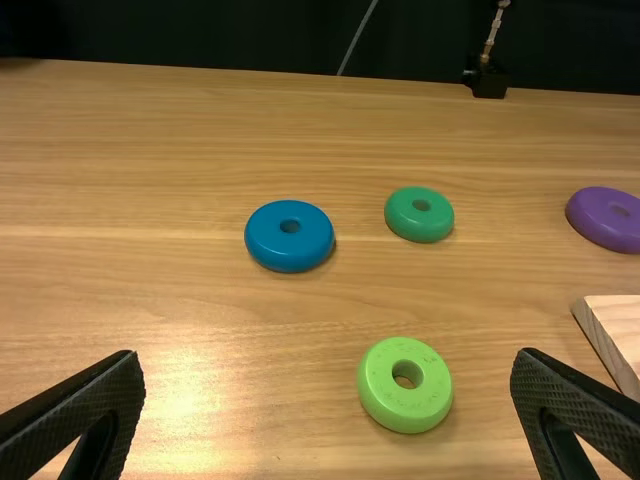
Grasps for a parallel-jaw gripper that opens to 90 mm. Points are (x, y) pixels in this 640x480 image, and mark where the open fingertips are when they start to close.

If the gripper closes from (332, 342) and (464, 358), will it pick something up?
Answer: No

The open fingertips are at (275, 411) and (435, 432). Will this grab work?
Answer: No

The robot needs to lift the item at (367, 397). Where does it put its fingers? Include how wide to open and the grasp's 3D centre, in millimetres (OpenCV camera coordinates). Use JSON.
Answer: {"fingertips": [[343, 358], [464, 425]], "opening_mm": 74, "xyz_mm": [43, 85, 219]}

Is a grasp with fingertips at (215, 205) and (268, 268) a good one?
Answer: No

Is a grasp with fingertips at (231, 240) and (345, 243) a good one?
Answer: Yes

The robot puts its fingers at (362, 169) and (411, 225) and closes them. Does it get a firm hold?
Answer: No

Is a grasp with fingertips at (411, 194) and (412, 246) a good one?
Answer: Yes

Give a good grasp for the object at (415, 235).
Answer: [[372, 207], [463, 233]]

